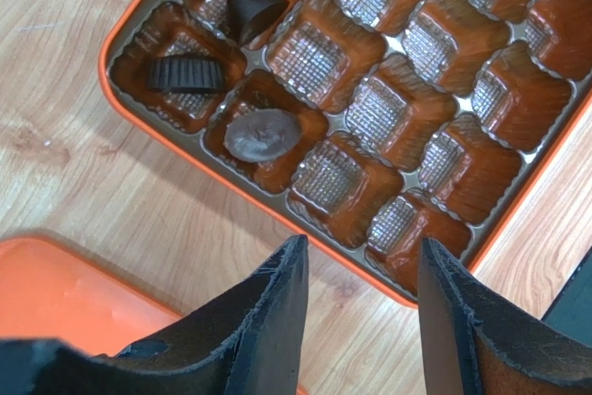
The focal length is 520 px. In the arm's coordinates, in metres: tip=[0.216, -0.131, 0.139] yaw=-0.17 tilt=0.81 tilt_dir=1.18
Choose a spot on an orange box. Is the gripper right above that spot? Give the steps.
Orange box: at (376, 111)
Spot straight below the gripper: (310, 203)
Error right in the picture ≈ 0.034 m
Error up in the picture ≈ 0.048 m
Picture right, in the arm's axes = (cos(yaw), sin(yaw)) = (cos(-0.17), sin(-0.17)) = (0.986, -0.169)
Picture up, in the arm's axes = (-sin(yaw), cos(yaw)) = (0.169, 0.986)
Move = error right · picture right + error up · picture up = 0.034 · (0.986, -0.169) + 0.048 · (0.169, 0.986) = (0.042, 0.042) m
Goal = tip + move = (0.216, -0.131) + (0.042, 0.042) = (0.258, -0.089) m
Distance to move = √(0.042² + 0.042²) = 0.059 m
Lined up (within 0.02 m)? 0.059 ≥ 0.02, so no
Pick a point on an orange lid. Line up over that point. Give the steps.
Orange lid: at (49, 292)
Spot straight below the gripper: (310, 203)
Error right in the picture ≈ -0.126 m
Error up in the picture ≈ -0.043 m
Picture right, in the arm's axes = (cos(yaw), sin(yaw)) = (cos(-0.17), sin(-0.17)) = (0.986, -0.169)
Picture up, in the arm's axes = (-sin(yaw), cos(yaw)) = (0.169, 0.986)
Move = error right · picture right + error up · picture up = -0.126 · (0.986, -0.169) + (-0.043) · (0.169, 0.986) = (-0.132, -0.021) m
Goal = tip + move = (0.216, -0.131) + (-0.132, -0.021) = (0.084, -0.152) m
Distance to move = √((-0.132)² + (-0.021)²) = 0.134 m
Already lined up (within 0.02 m)? 0.134 ≥ 0.02, so no
